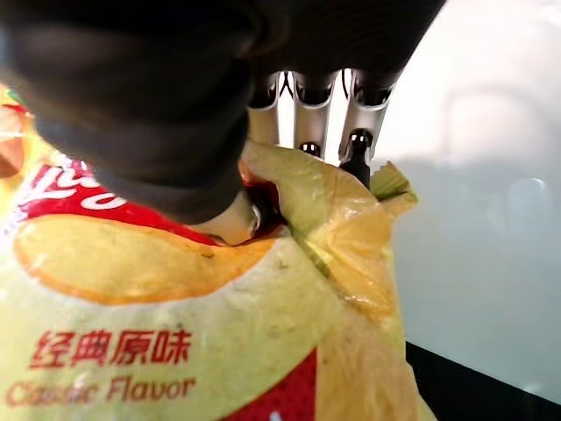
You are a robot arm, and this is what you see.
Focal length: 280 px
Estimate the extra distance from the camera to the spot at <547, 65> compared with the spot at <138, 184>. A rough figure will do. 0.18m
So how far away from us is the spot at <295, 233> in this picture? A rough figure will do. 0.10m
How far away from the viewer does the spot at <224, 270> sit? A rough figure will do. 0.09m
depth of the spot at <445, 226>
A rough figure will do. 0.26m
For my depth test, please say which of the spot at <531, 55> and the spot at <248, 276> is the farther object. the spot at <531, 55>
